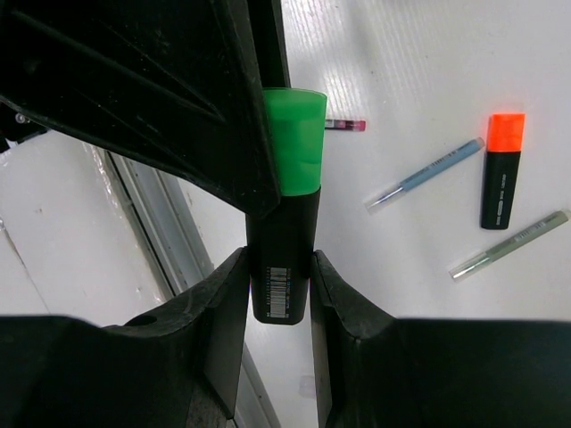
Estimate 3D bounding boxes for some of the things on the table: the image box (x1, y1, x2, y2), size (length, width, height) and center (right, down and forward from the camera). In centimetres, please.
- orange and black highlighter: [481, 113, 525, 230], [10.3, 2.7, 1.6], [19.4, -3.7, 31.1] cm

